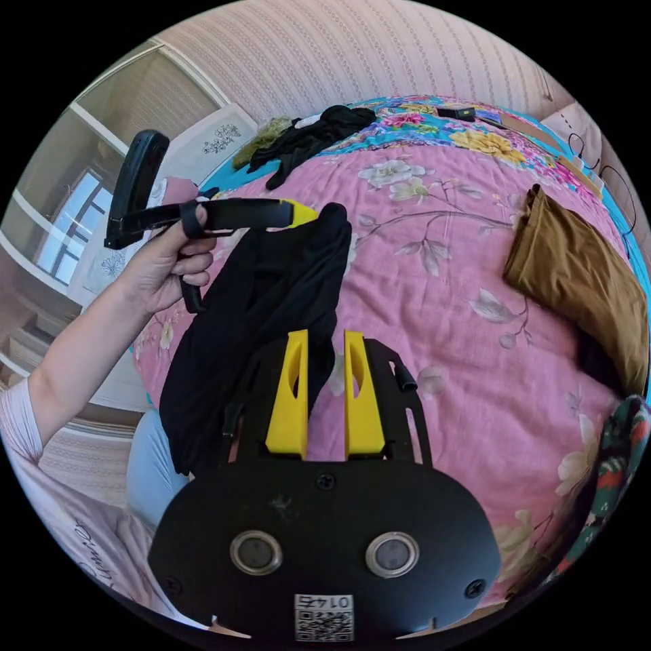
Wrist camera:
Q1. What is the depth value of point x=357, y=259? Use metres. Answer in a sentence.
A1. Measured from the camera, point x=357, y=259 is 0.203 metres away.

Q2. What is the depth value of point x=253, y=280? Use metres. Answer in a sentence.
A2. Measured from the camera, point x=253, y=280 is 0.263 metres away.

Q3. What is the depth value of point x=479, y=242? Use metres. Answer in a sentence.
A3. Measured from the camera, point x=479, y=242 is 0.149 metres away.

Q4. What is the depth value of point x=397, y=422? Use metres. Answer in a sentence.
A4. Measured from the camera, point x=397, y=422 is 0.065 metres away.

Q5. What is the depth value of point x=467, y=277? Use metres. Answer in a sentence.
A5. Measured from the camera, point x=467, y=277 is 0.148 metres away.

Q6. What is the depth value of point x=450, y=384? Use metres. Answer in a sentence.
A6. Measured from the camera, point x=450, y=384 is 0.130 metres away.

